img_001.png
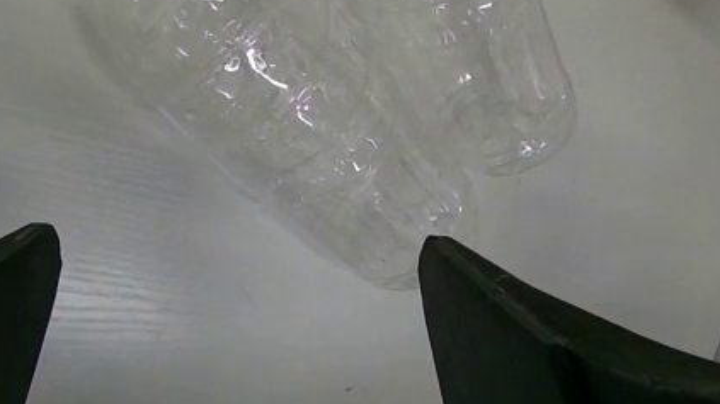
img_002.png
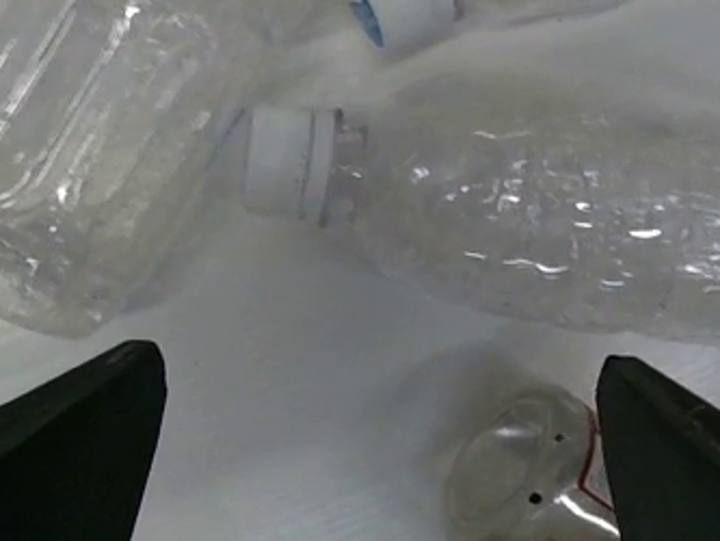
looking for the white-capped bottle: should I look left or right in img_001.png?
Left.
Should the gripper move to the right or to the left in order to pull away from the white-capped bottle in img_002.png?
Left.
